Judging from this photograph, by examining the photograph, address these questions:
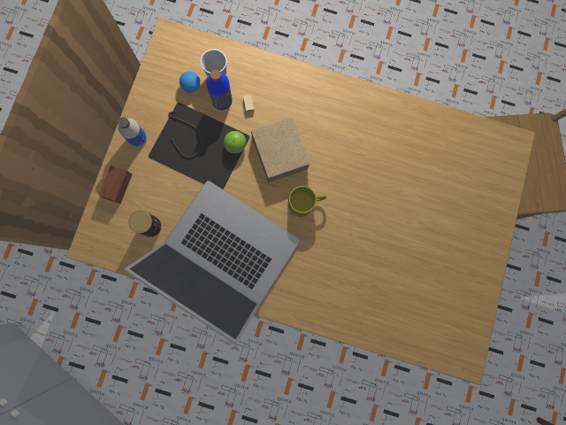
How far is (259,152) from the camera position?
1.313 m

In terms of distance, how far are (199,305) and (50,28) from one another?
3.013ft

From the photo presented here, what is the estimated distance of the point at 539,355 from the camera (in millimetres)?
2160

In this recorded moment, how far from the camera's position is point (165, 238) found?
1328 mm

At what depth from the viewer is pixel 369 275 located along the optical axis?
1.337 m

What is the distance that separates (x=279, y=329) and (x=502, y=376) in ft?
3.766

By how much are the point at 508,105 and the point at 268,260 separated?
71.73 inches

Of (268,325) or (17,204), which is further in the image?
(268,325)

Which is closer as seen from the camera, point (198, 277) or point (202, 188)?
point (198, 277)

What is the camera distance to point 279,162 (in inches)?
51.62

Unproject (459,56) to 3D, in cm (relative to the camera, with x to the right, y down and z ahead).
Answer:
(99.2, -87.7, 239.3)

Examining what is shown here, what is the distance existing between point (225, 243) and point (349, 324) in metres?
0.458

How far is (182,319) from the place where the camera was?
211.5cm

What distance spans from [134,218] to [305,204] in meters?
0.517

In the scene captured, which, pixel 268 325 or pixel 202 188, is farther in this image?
pixel 268 325

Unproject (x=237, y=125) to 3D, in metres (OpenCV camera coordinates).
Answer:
(-0.149, -0.285, 1.393)

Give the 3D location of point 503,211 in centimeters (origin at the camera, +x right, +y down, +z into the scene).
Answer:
(71.9, -0.4, 138.7)

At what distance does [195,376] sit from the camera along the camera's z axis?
207.6 cm

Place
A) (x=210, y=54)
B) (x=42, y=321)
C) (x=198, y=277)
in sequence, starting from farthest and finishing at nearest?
(x=42, y=321) > (x=210, y=54) > (x=198, y=277)

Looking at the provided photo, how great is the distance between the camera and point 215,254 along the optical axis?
1.313 meters

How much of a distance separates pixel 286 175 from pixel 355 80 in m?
0.412

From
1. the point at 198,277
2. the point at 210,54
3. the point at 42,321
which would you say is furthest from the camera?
the point at 42,321

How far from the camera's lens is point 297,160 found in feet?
4.312
